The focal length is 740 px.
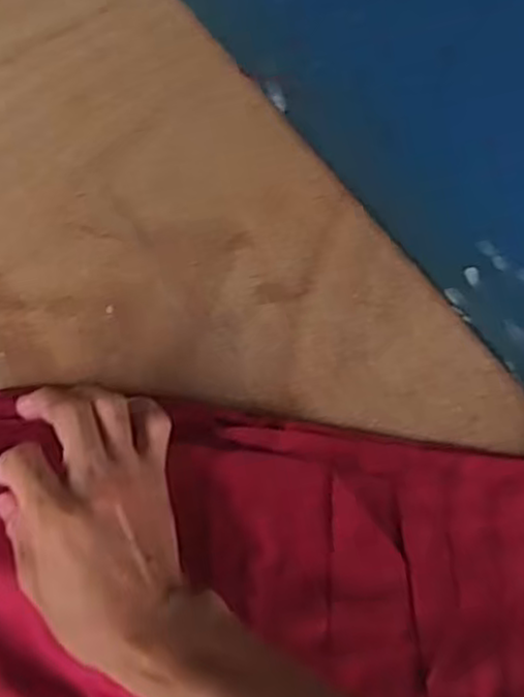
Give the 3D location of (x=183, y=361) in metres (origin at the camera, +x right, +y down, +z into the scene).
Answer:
(-0.051, 0.005, 0.487)

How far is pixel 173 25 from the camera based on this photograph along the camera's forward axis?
546mm

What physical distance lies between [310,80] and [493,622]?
37.7 cm

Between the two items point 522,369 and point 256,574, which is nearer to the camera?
point 256,574

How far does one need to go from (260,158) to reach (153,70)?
111 mm

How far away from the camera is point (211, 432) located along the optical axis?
457mm

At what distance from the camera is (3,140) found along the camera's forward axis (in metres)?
0.505

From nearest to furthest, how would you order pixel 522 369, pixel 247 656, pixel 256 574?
pixel 247 656, pixel 256 574, pixel 522 369

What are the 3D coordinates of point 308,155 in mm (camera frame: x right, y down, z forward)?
(34, -144, 529)

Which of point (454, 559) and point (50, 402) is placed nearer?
point (50, 402)

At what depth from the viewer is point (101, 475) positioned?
391mm

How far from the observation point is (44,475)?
38.8cm

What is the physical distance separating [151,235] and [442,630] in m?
0.292

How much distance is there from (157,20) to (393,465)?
37.2 cm

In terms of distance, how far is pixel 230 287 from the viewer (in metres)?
0.500

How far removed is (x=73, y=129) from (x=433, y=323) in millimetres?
289

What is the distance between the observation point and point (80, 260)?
1.622 feet

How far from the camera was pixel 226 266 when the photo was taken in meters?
0.502

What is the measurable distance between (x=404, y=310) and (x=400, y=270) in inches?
1.13

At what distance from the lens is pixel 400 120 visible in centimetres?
53.4

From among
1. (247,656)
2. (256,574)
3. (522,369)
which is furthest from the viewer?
(522,369)

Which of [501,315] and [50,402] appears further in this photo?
[501,315]

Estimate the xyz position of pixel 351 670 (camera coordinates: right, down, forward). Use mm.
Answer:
(48, 169, 453)
